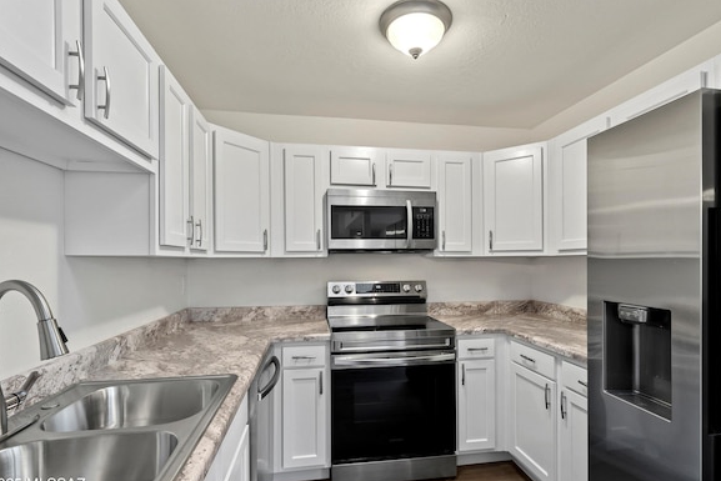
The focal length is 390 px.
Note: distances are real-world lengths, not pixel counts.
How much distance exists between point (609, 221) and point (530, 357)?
3.68 feet

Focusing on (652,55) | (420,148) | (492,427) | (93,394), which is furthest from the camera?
(420,148)

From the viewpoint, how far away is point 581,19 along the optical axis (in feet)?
5.72

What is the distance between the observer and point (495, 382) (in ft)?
8.24

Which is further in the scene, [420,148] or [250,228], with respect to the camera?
[420,148]

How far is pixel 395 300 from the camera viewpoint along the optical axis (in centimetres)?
297

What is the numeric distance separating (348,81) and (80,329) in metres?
1.88

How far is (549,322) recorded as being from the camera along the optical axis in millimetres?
2697

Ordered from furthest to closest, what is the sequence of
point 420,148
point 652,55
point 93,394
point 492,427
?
point 420,148 → point 492,427 → point 652,55 → point 93,394

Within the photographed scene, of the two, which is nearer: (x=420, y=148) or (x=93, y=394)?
(x=93, y=394)

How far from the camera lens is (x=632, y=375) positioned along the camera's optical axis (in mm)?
1436

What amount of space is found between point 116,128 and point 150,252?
52 cm

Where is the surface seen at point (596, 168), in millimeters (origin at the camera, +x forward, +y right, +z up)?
(1510, 930, 285)

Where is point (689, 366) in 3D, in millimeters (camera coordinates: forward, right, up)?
(1135, 983, -377)

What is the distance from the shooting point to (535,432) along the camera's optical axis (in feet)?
7.31

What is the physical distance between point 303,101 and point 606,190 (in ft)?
6.68

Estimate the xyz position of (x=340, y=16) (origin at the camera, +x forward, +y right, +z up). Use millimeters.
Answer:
(1776, -88, 1006)

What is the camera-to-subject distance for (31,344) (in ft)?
4.27

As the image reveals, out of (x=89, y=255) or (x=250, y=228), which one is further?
(x=250, y=228)

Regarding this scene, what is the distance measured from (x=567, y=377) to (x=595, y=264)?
29.7 inches

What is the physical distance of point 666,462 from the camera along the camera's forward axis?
1.21m

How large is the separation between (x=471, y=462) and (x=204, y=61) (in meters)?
2.97

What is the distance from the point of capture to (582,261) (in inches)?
102
